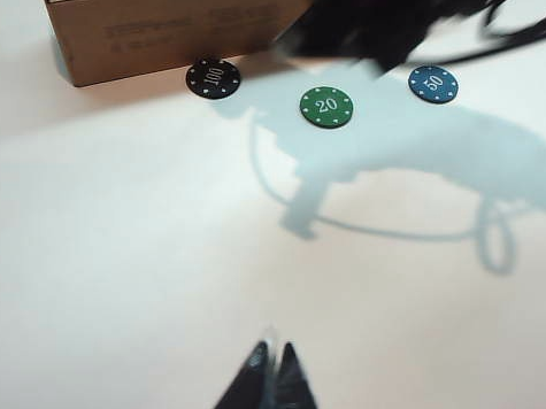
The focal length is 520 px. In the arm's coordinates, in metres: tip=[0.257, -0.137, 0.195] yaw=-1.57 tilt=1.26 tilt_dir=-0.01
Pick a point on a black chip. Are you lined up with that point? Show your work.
Black chip: at (213, 78)
Where the gripper would land if it went straight down: below the picture
Error right in the picture ≈ -0.066 m
Error up in the picture ≈ 0.259 m
Picture right, in the arm's axes = (cos(yaw), sin(yaw)) = (cos(-1.57), sin(-1.57)) = (0.001, -1.000)
Picture up, in the arm's axes = (-sin(yaw), cos(yaw)) = (1.000, 0.001)
Move = error right × picture right + error up × picture up = -0.066 × (0.001, -1.000) + 0.259 × (1.000, 0.001) = (0.259, 0.066) m
New position = tip + move = (0.257, -0.137) + (0.259, 0.066) = (0.516, -0.071) m
Distance to move = √(0.259² + 0.066²) = 0.267 m
Lined up (within 0.02 m)? 0.267 ≥ 0.02, so no
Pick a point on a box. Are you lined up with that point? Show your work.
Box: at (146, 4)
Where the gripper would land if it went straight down: below the picture
Error right in the picture ≈ -0.103 m
Error up in the picture ≈ 0.260 m
Picture right, in the arm's axes = (cos(yaw), sin(yaw)) = (cos(-1.57), sin(-1.57)) = (0.001, -1.000)
Picture up, in the arm's axes = (-sin(yaw), cos(yaw)) = (1.000, 0.001)
Move = error right × picture right + error up × picture up = -0.103 × (0.001, -1.000) + 0.260 × (1.000, 0.001) = (0.260, 0.103) m
New position = tip + move = (0.257, -0.137) + (0.260, 0.103) = (0.517, -0.034) m
Distance to move = √(0.260² + 0.103²) = 0.280 m
Lined up (within 0.02 m)? 0.280 ≥ 0.02, so no
